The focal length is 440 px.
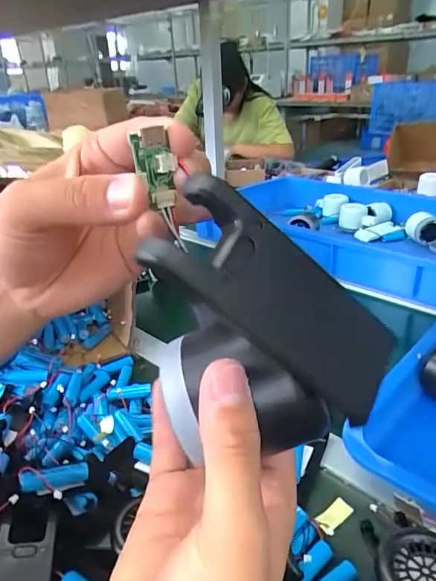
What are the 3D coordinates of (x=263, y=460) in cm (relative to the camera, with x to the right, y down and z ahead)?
(1.9, 6.9, 17.8)

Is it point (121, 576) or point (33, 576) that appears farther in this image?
point (33, 576)

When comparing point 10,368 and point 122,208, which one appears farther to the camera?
point 10,368

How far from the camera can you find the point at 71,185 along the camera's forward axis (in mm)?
163

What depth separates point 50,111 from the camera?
7.768 feet

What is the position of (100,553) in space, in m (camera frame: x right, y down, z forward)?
(-0.084, 0.188, 0.311)

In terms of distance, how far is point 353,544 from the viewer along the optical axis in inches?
13.31

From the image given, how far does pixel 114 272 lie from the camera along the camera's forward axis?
20.7 cm

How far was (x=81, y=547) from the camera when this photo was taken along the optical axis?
0.315m

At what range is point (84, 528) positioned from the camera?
327 mm

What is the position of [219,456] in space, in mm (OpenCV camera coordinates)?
(1, 52, 137)

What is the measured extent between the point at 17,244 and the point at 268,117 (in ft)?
5.839

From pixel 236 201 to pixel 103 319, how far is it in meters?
0.508

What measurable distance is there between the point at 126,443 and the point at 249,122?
1764 mm

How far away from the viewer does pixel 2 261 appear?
0.634 feet

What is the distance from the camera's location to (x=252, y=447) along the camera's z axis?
5.42 inches

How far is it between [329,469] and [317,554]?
0.294 feet

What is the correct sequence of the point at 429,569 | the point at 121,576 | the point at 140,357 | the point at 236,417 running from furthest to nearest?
the point at 140,357 > the point at 429,569 > the point at 121,576 > the point at 236,417

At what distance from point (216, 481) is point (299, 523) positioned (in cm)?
24.6

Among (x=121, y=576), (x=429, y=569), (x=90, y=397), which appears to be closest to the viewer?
(x=121, y=576)

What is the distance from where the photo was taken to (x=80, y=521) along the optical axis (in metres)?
0.330

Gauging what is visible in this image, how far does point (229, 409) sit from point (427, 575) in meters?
0.213

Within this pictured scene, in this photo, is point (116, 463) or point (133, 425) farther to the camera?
point (133, 425)
